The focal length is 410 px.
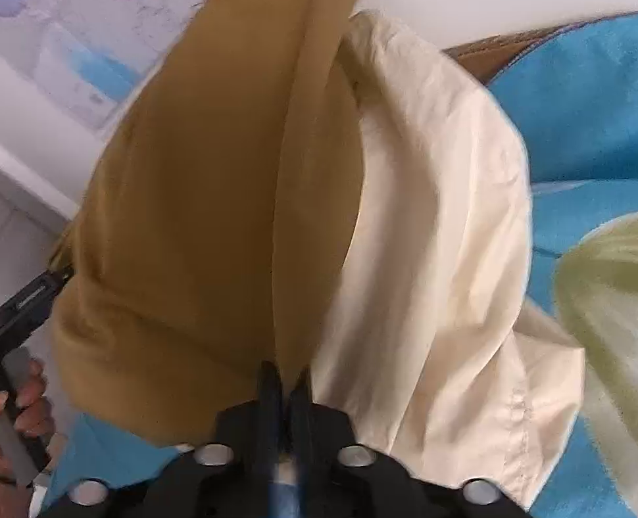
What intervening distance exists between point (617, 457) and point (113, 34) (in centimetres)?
51.3

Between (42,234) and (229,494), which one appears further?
(42,234)

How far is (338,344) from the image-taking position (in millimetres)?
129

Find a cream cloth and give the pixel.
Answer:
(444, 222)

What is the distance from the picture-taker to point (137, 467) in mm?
270

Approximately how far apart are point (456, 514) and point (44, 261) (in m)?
1.49

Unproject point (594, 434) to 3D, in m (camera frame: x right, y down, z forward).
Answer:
(0.101, 0.060, 0.112)

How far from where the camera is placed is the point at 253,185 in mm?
143

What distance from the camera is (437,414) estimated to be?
0.397ft

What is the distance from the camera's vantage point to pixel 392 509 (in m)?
0.06

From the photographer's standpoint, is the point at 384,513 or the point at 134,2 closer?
the point at 384,513

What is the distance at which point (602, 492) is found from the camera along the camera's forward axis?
9.6 centimetres

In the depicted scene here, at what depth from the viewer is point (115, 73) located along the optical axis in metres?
0.42

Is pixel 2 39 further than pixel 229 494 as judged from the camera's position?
Yes

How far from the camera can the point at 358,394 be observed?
0.12 meters

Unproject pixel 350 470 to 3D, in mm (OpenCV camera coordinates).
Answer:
(7, 41, 72)

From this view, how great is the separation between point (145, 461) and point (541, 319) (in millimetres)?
285

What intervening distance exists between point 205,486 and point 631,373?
0.481 feet
